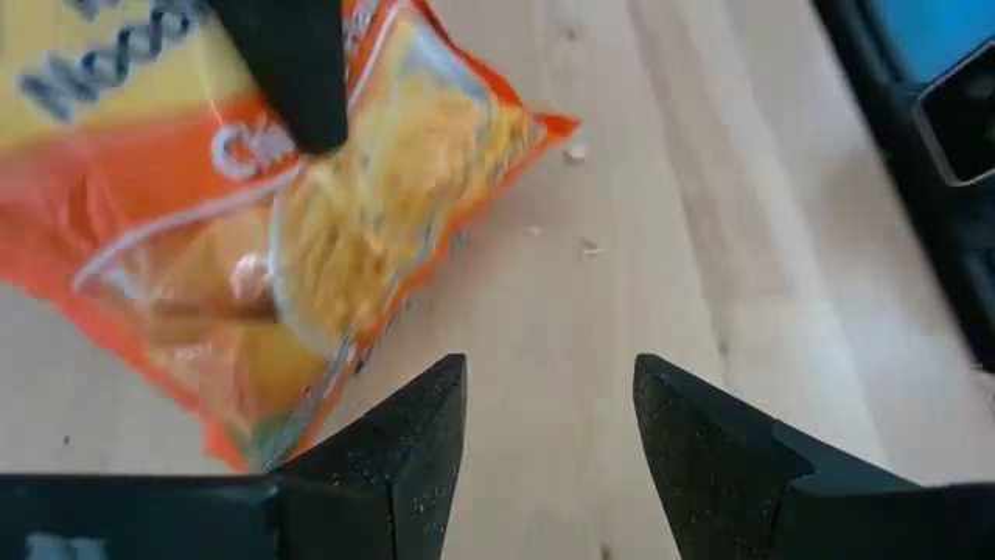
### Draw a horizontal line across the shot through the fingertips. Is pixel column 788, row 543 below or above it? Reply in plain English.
In the shot, pixel column 788, row 543 is below the fingertips.

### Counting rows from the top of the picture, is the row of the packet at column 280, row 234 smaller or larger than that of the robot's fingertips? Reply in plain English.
The row number is smaller for the packet at column 280, row 234.

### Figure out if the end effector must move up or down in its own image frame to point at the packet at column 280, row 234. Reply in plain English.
Seen from the hand camera, aiming at the packet at column 280, row 234 calls for a shift up.

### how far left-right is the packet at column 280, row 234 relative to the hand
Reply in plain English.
For the fingers to line up with the packet at column 280, row 234, the hand should shift 6 cm to the left.

